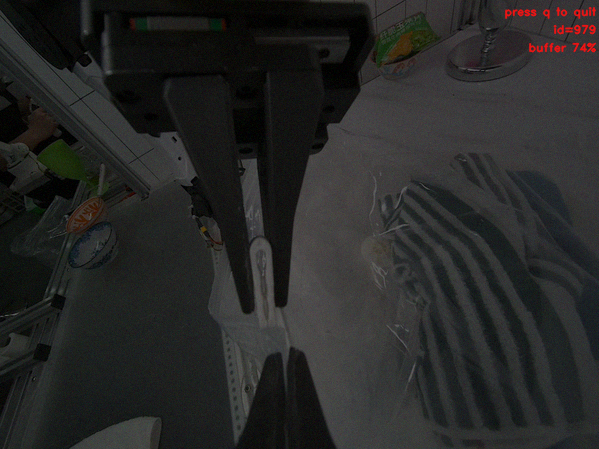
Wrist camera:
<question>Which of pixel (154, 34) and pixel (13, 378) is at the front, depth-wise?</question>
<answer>pixel (154, 34)</answer>
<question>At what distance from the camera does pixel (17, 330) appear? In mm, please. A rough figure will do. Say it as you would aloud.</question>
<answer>five hundred thirty-five millimetres</answer>
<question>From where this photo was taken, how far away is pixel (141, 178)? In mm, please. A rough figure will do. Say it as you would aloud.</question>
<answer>six hundred eighty-two millimetres</answer>
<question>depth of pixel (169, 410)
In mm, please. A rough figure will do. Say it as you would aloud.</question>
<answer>three hundred sixty-four millimetres</answer>
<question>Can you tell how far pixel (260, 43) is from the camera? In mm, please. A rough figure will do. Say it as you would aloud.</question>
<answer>eighty-six millimetres</answer>
